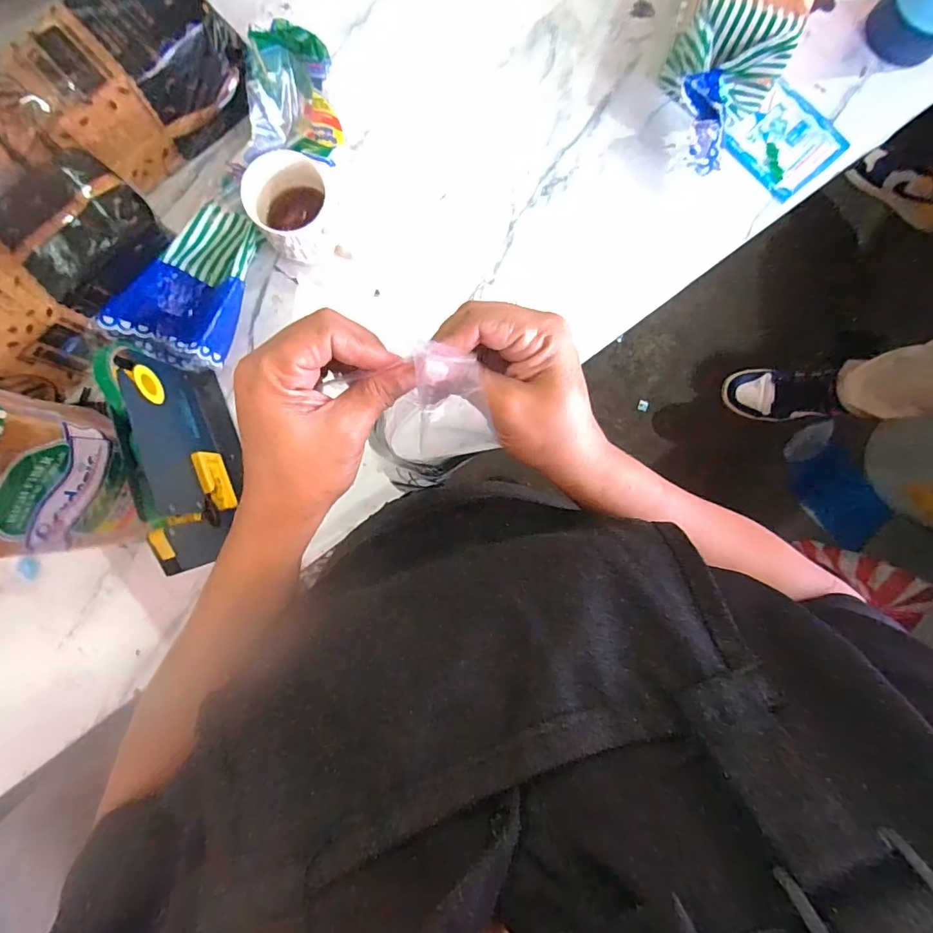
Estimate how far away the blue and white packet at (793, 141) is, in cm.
57.0
